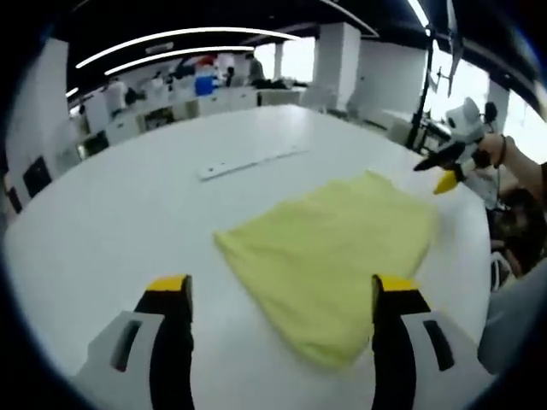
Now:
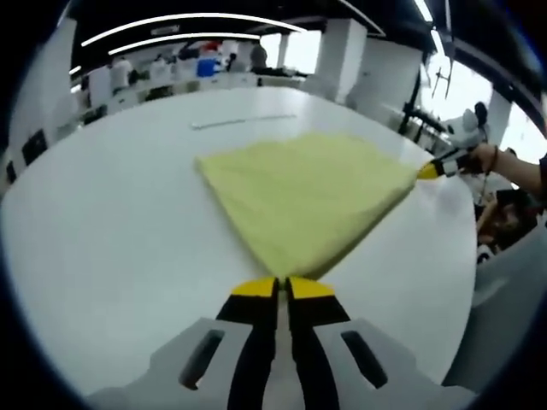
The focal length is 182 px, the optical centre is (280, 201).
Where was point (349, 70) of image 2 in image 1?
[347, 76]
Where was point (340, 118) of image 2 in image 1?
[353, 144]
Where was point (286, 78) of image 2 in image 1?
[286, 90]
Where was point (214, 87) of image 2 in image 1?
[214, 108]
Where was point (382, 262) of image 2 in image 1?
hidden
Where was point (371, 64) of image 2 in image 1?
[367, 67]
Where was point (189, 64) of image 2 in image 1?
[186, 82]
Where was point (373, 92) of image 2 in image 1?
[372, 96]
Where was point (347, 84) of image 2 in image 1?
[346, 91]
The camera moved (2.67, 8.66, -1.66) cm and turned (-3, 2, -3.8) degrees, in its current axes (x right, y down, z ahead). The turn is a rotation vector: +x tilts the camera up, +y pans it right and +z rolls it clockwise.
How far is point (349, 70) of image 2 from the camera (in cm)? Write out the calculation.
Match in image 1: (347, 76)
Lens distortion: too large to triangulate
Estimated depth ≈ 325.3 cm
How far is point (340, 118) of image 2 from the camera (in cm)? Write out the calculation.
Match in image 1: (353, 144)
Lens distortion: too large to triangulate
Estimated depth ≈ 56.4 cm
